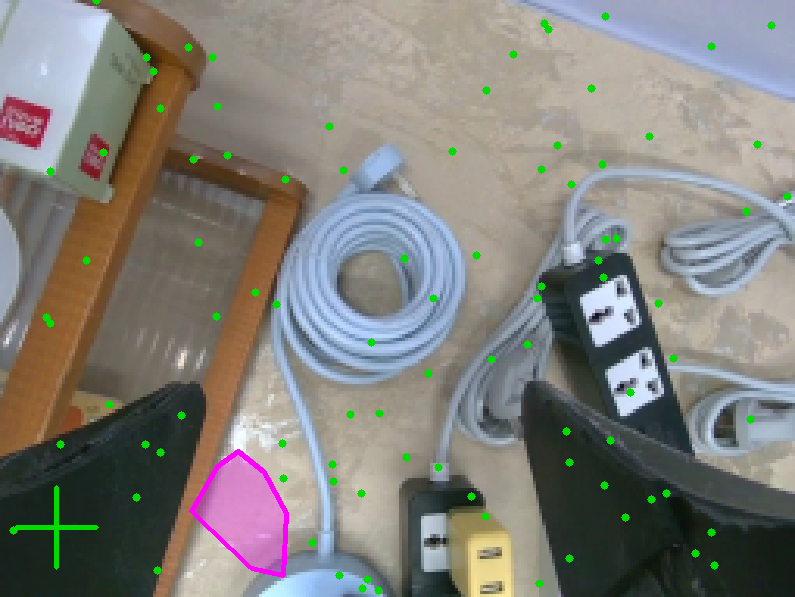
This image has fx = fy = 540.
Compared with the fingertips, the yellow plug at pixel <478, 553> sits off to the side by 55 mm right.
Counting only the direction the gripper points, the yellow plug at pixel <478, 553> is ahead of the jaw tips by 10 mm.
